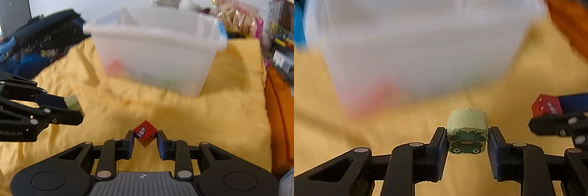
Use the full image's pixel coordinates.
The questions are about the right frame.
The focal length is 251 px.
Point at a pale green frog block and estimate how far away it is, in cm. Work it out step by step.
Position in the image: (467, 134)
Edge pixels: (467, 108), (467, 153)
Apparent size = 153 - 108 = 45 px
Real size ~ 2.8 cm
Depth = focal length * real size / apparent size = 251 * 2.8 / 45 = 15.6 cm
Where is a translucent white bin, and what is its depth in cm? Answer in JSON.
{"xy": [414, 33], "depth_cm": 21.4}
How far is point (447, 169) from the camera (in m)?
0.25
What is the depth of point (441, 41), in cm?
25.0
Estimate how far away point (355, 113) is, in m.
0.28
